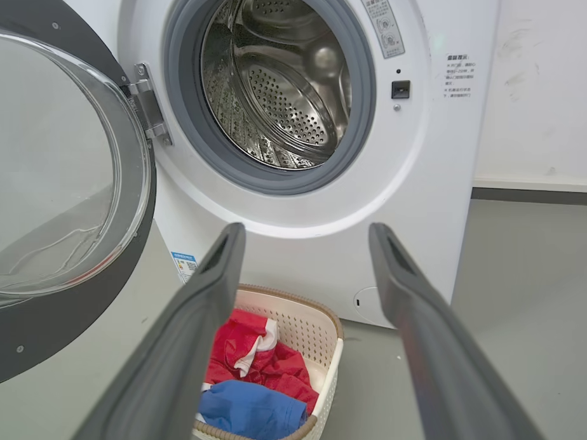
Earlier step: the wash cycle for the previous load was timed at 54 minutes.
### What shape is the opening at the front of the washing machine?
The opening is round.

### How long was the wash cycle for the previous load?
The previous load's wash cycle was timed at 54 minutes.

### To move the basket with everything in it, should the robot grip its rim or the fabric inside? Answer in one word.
Rim

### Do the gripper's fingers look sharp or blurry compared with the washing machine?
The gripper's fingers look blurrier than the washing machine.

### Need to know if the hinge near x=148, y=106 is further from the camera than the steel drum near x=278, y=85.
No.

